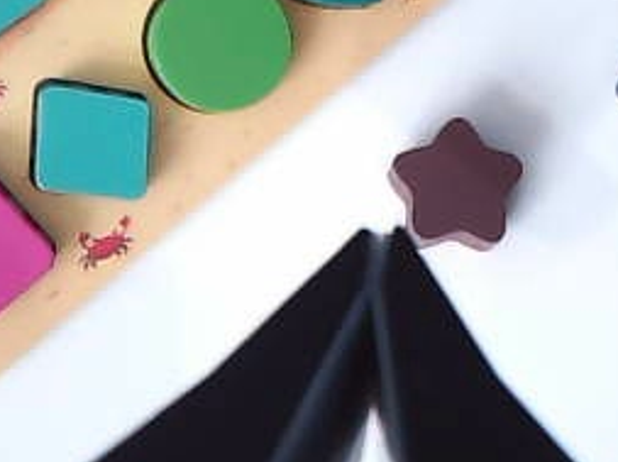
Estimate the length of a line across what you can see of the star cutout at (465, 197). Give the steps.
Actual size ≈ 2.9 cm
Endpoints: (429, 143), (494, 241)
Size in pixels = √((494 - 429)² + (241 - 143)²) = 118 px
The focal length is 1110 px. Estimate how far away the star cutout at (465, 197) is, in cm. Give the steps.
Depth = focal length × actual size / size in pixels = 1110 × 2.9 / 118 = 27.3 cm
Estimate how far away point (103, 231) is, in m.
0.255
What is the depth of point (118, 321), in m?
0.254
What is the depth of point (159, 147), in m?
0.262
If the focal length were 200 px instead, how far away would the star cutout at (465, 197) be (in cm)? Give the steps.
Depth = focal length × actual size / size in pixels = 200 × 2.9 / 118 = 4.9 cm
